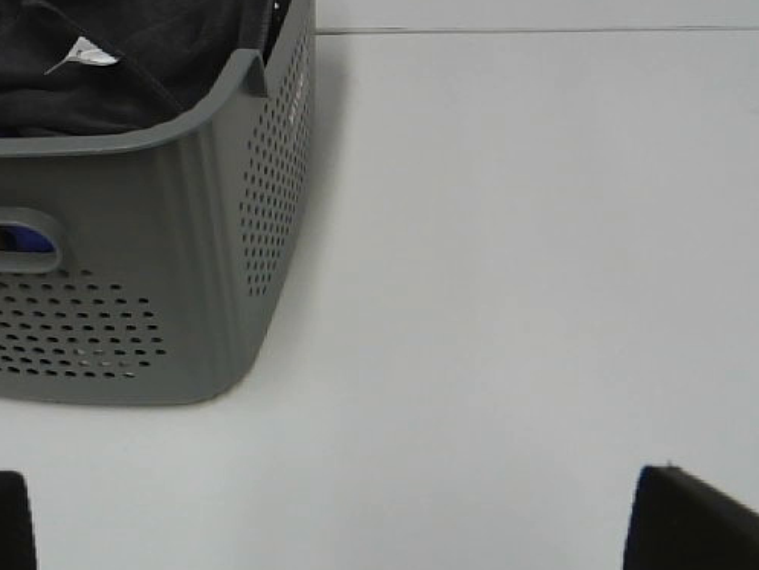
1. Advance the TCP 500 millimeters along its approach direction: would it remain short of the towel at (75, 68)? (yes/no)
no
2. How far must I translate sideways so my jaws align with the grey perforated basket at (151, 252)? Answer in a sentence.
Seen from the wrist camera, the grey perforated basket at (151, 252) is offset from the fingertips by 7 centimeters left.
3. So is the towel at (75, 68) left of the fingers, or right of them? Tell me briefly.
The towel at (75, 68) is positioned to the gripper's left.
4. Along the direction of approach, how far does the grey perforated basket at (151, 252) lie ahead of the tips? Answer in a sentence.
In the pointing direction, the distance still to close between the jaws and the grey perforated basket at (151, 252) is 21 centimeters.
